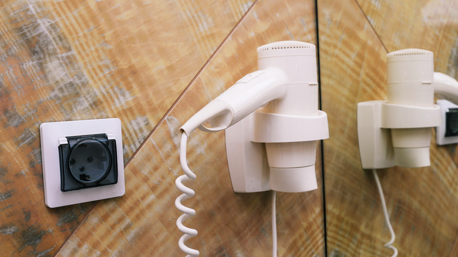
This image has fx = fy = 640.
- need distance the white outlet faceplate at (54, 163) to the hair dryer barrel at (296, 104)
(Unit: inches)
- About 9.7 inches apart.
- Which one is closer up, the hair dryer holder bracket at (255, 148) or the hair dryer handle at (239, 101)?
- Closer: the hair dryer handle
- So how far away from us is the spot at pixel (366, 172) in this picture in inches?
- Maybe 30.7 inches.
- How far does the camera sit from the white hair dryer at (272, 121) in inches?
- That's 25.8 inches.
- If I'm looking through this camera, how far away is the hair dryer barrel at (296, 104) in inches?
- 25.7 inches from the camera.
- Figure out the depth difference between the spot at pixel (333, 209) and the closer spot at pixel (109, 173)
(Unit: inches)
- The spot at pixel (333, 209) sits 6.5 inches further back.
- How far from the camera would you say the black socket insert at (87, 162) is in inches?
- Roughly 24.1 inches from the viewpoint.
